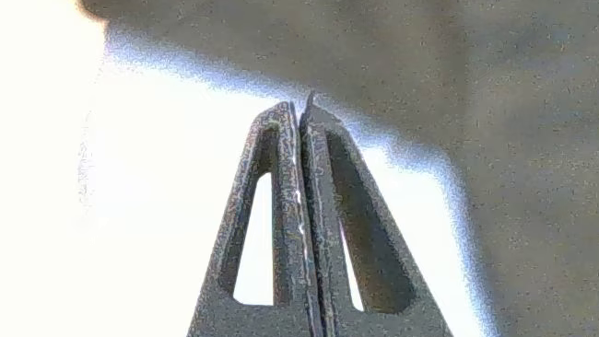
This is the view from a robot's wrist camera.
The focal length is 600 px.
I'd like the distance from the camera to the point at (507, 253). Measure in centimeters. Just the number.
37.9
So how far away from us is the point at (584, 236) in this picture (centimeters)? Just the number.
38.2
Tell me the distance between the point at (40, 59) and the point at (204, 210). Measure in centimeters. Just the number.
13.4
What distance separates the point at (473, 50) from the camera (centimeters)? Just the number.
37.1
